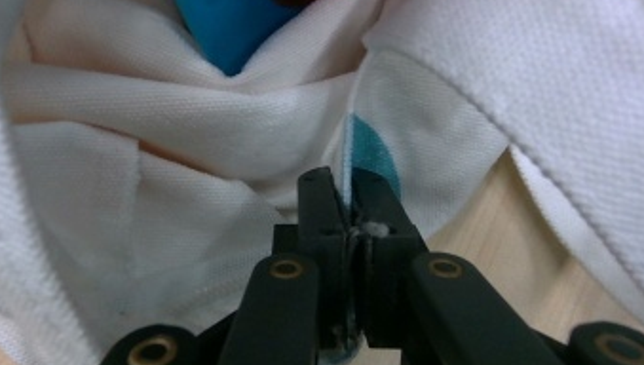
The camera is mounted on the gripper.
Q: Please tell me the depth of point (196,4) as seen from the camera.
A: 0.244 m B: 0.126 m C: 0.065 m D: 0.474 m
A: B
Q: Measure how far point (238,21) and point (202,154) are from each other.
A: 0.047 m B: 0.088 m C: 0.165 m
A: A
Q: How far away from the viewer does point (48,63) sit?
A: 0.125 m B: 0.059 m
A: A
Q: please estimate depth for point (168,67)
A: 0.125 m B: 0.210 m C: 0.352 m
A: A
